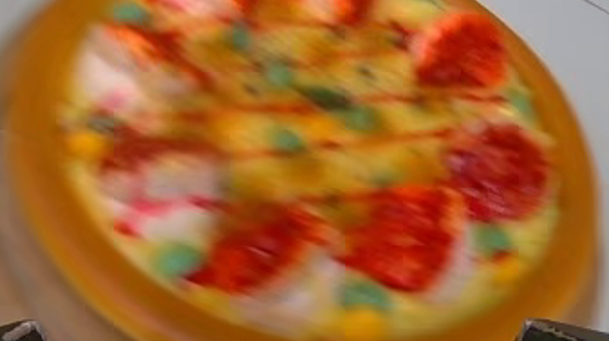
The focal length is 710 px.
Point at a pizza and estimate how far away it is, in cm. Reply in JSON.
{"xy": [308, 139], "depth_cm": 19.4}
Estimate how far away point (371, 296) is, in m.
0.17
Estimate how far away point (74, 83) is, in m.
0.19
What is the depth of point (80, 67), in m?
0.20
